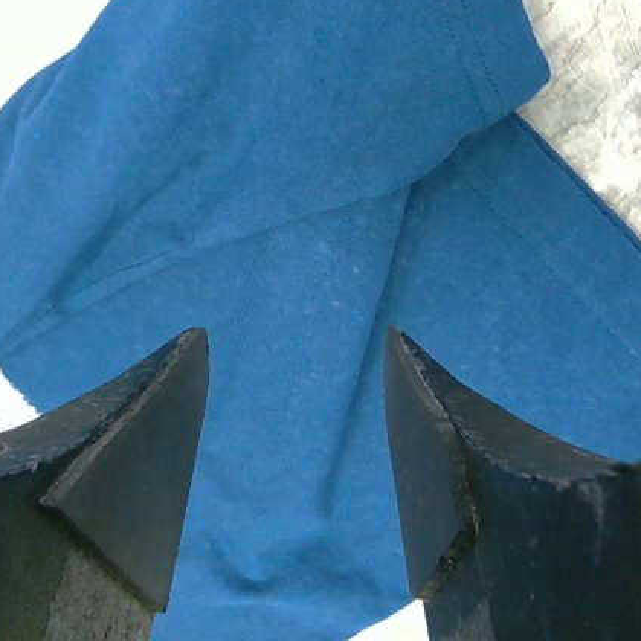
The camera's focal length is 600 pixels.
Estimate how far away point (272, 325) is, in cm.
23.8
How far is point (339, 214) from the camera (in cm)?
22.2
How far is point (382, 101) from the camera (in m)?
0.199
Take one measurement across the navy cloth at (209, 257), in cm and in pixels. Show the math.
True span ≈ 26.0 cm
Endpoints: (85, 37), (405, 602)
Apparent span = √((405 − 85)² + (602 − 37)²) = 649 px
